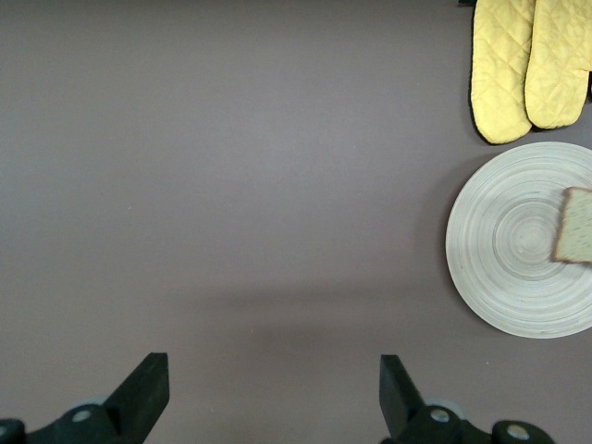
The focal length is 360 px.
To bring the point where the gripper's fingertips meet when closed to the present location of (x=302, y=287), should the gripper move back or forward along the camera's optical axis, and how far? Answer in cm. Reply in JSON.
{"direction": "forward", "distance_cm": 41.4}

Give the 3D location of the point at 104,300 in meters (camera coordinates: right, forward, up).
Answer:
(-0.321, 0.586, -0.122)

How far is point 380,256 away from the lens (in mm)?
574

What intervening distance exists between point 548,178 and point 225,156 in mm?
500

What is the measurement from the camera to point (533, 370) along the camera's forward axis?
0.58 m

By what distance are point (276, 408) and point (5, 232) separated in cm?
53.1

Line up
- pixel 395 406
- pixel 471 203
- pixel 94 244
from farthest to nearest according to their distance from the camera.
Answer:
pixel 94 244 > pixel 471 203 > pixel 395 406

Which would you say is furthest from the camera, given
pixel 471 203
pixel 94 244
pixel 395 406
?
pixel 94 244

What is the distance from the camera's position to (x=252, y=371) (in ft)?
1.93

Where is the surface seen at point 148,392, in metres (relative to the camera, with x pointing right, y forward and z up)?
(-0.055, 0.129, -0.060)

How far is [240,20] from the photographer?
1.823 ft

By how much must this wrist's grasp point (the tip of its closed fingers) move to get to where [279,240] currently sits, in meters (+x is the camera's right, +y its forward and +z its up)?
(-0.020, 0.410, 0.040)

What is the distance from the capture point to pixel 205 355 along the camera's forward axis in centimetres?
58.8

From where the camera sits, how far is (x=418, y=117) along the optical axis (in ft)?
1.84

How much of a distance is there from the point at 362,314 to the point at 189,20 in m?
0.54

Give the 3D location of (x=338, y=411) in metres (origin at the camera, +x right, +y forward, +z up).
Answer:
(0.065, 0.589, -0.306)

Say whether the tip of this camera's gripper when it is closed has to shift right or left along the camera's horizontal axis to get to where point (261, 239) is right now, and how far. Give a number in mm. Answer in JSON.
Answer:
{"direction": "left", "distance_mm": 50}

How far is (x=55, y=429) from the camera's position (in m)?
0.10

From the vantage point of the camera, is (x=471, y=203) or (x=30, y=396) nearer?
(x=471, y=203)

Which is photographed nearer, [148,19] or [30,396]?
[148,19]

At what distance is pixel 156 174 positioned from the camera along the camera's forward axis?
1.878ft

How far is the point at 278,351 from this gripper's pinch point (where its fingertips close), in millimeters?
445

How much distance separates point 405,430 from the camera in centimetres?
10.1

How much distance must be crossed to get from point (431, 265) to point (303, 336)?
23.5 cm

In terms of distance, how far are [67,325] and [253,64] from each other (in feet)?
1.72

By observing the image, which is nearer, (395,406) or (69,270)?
(395,406)

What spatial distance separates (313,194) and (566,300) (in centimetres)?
42.6
